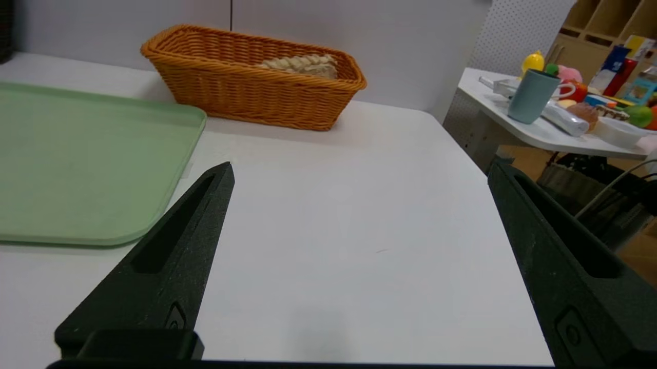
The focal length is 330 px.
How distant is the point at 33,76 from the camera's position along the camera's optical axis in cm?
46.7

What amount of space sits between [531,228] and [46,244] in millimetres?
314

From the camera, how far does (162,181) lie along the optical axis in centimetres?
33.3

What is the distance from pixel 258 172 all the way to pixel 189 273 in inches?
12.01

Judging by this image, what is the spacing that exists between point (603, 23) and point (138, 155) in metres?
2.915

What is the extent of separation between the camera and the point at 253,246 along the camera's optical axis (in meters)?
0.286

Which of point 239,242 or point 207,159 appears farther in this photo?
point 207,159

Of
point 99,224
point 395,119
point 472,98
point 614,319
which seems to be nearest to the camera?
point 614,319

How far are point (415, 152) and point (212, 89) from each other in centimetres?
30.1

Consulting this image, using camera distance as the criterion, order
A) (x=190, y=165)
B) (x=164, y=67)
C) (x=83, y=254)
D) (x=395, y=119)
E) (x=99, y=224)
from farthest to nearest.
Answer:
(x=395, y=119) → (x=164, y=67) → (x=190, y=165) → (x=99, y=224) → (x=83, y=254)

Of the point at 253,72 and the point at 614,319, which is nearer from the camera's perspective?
the point at 614,319

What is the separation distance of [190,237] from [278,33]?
1.853 ft

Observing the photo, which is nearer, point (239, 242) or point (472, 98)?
point (239, 242)

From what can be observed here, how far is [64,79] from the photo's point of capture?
1.568 feet

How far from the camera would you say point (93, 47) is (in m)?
0.550

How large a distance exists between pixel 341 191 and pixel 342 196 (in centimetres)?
1.1

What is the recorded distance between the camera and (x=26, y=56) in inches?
20.42

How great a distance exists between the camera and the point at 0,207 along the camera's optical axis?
0.875 ft

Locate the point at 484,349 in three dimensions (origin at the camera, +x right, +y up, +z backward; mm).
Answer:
(113, -121, -245)

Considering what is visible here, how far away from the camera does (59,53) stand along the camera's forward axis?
0.548m

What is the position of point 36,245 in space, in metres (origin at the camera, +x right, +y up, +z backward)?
(-0.220, -0.044, -0.246)

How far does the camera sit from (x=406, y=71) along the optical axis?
0.625 metres

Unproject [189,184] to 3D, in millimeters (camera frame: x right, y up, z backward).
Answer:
(-144, 2, -338)
